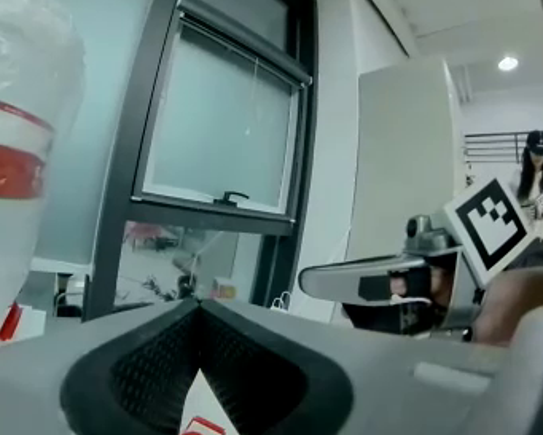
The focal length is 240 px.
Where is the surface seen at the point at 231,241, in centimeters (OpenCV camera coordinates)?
(-21.2, 13.3, 130.5)

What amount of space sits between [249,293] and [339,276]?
4.417ft

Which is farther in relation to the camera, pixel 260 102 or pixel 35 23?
pixel 260 102

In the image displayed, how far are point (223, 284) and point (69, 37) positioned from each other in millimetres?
1329

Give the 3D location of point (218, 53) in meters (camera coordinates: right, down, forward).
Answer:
(-0.201, -0.743, 0.917)

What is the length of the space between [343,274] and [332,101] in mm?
1262

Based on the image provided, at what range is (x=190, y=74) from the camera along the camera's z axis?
833 millimetres

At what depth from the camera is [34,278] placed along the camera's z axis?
64.8cm

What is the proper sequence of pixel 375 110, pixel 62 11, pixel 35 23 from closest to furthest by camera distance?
pixel 35 23, pixel 62 11, pixel 375 110

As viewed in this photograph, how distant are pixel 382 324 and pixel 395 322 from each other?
11mm

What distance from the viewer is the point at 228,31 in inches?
32.60

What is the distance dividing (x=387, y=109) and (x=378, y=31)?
0.948m

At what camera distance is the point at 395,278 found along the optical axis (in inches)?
7.41

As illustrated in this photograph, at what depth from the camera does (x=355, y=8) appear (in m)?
1.183

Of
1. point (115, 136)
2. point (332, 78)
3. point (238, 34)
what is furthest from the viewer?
point (332, 78)

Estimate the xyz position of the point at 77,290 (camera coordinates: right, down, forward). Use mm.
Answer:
(-714, 314, 711)

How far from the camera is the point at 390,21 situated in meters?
1.593

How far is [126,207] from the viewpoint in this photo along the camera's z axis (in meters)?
0.659

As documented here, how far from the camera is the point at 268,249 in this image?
141.2 cm

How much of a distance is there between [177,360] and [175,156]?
0.877 m

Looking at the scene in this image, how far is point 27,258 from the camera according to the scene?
0.733 ft

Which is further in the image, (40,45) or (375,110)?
(375,110)

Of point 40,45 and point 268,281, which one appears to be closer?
point 40,45
